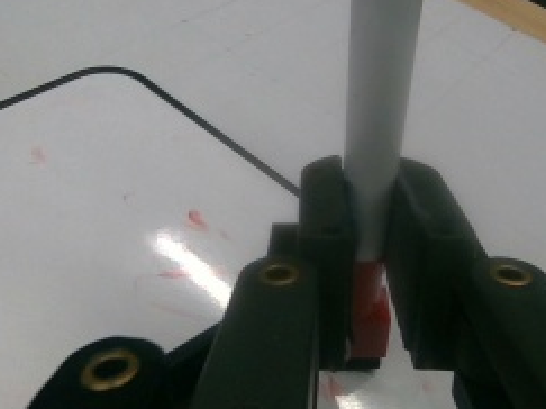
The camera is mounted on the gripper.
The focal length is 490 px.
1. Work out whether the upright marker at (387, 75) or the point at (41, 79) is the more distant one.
The point at (41, 79).
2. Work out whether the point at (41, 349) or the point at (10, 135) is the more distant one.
The point at (10, 135).
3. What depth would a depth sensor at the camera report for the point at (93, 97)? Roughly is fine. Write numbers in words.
Twenty centimetres.
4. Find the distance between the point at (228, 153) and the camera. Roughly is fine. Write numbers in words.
Eighteen centimetres.
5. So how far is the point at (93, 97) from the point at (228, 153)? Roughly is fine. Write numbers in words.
Six centimetres.
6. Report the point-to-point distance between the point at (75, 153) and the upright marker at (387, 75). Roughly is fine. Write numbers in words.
Thirteen centimetres.
